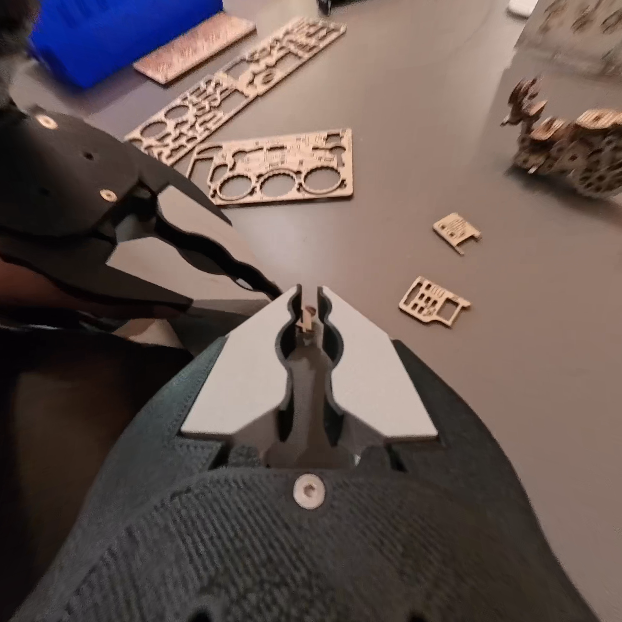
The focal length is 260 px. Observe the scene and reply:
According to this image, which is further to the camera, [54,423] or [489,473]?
[54,423]

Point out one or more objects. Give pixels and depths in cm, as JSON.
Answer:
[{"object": "built wooden model", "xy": [572, 151], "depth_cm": 18.0}, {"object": "blue bin", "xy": [118, 33], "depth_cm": 36.4}]

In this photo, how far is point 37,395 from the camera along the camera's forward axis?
147 millimetres

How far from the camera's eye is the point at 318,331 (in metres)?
0.181

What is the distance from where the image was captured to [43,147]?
118 millimetres

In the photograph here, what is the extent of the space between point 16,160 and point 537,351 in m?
0.280

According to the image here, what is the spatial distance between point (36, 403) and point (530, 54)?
0.516 m

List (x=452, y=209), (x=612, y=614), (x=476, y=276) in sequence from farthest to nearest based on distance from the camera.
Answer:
(x=452, y=209) > (x=476, y=276) > (x=612, y=614)

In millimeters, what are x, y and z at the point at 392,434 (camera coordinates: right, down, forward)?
(20, 30, 64)

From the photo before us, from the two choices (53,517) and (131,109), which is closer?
(53,517)

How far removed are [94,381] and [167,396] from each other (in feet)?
0.438

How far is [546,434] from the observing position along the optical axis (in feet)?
0.458

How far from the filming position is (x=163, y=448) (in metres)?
0.060

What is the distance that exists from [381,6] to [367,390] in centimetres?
54.2

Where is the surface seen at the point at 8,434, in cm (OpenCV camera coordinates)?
(-14.8, 6.1, 12.8)

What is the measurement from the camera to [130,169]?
137mm

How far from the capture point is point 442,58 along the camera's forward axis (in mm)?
295

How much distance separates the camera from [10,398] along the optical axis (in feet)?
0.464
